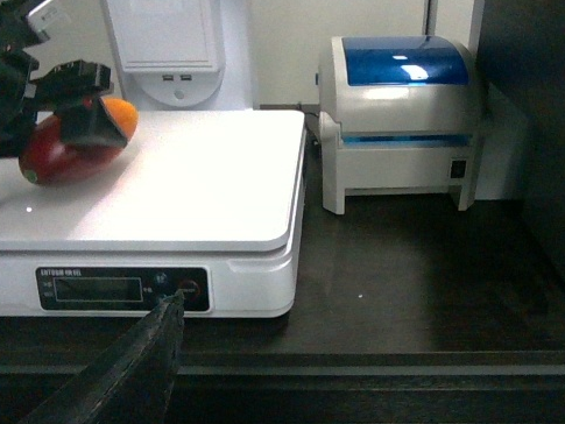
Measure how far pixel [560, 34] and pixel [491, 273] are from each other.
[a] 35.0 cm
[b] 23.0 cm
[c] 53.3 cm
b
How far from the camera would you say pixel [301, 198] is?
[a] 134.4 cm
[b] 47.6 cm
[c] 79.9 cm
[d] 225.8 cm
b
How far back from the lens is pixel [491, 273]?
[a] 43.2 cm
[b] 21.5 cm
a
